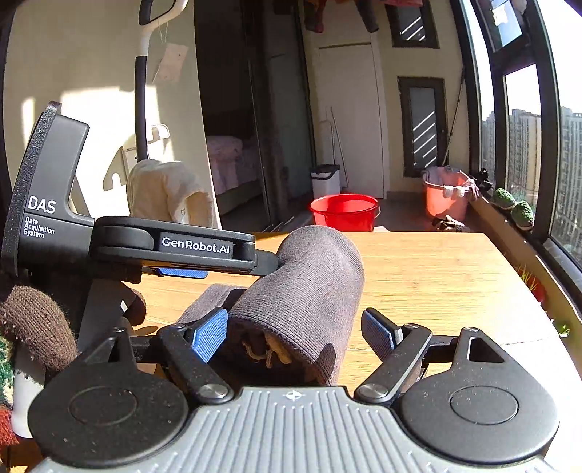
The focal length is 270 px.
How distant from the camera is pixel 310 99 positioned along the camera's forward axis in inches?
89.39

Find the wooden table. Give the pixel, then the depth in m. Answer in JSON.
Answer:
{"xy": [436, 284], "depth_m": 0.277}

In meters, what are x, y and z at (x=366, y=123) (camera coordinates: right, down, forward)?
(0.650, -1.108, 2.199)

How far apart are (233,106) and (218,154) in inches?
15.54

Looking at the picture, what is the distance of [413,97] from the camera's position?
6.526 ft

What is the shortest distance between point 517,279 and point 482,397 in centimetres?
30.9

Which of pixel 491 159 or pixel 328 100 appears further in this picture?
pixel 328 100

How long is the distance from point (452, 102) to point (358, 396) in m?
2.635

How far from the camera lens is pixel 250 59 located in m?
1.448

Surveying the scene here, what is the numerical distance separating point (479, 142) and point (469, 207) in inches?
27.14

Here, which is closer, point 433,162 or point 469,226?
point 469,226

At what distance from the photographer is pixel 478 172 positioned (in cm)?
193.4

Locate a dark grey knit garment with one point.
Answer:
(309,284)

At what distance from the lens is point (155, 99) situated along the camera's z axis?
2.269ft

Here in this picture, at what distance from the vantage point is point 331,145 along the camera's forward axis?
2.364m

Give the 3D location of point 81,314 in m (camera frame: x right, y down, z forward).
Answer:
(-0.103, 0.032, 0.099)

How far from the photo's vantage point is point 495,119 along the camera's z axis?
4.267ft

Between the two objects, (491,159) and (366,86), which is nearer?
(491,159)

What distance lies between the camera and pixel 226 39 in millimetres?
1379
